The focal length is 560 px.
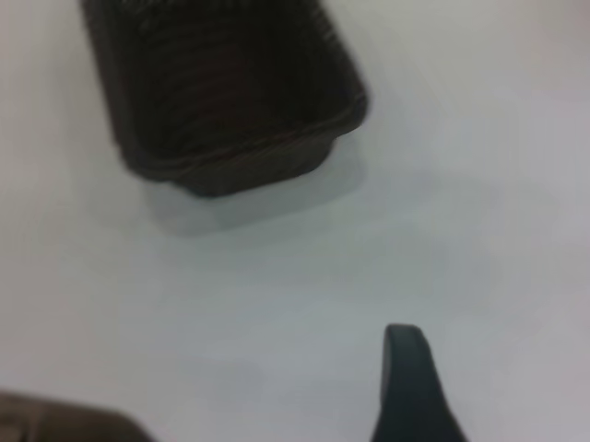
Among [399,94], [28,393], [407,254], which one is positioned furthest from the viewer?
[399,94]

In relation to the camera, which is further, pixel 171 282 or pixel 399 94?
pixel 399 94

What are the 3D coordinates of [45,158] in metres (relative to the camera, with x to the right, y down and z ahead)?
(-0.228, -0.063, 0.527)

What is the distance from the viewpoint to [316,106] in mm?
501

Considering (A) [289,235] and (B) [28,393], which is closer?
(B) [28,393]

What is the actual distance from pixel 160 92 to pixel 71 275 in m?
0.194

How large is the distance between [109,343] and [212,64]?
0.949 feet

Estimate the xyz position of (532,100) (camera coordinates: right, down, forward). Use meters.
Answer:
(0.241, -0.124, 0.562)

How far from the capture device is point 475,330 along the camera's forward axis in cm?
44.9

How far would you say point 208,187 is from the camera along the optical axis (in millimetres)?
464

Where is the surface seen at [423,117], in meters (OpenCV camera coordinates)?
(0.131, -0.107, 0.552)

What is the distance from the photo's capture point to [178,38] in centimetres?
58.4

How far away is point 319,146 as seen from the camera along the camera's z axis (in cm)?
45.1

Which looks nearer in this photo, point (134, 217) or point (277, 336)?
point (277, 336)

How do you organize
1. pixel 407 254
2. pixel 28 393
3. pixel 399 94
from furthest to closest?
1. pixel 399 94
2. pixel 407 254
3. pixel 28 393

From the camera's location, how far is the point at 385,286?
46.6 centimetres

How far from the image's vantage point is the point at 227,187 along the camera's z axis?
478 mm

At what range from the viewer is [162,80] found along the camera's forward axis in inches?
21.68

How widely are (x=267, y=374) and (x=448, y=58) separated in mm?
377

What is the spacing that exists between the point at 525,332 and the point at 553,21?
365 mm

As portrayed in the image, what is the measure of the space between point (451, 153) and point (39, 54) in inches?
16.98

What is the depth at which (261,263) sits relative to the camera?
1.564 ft
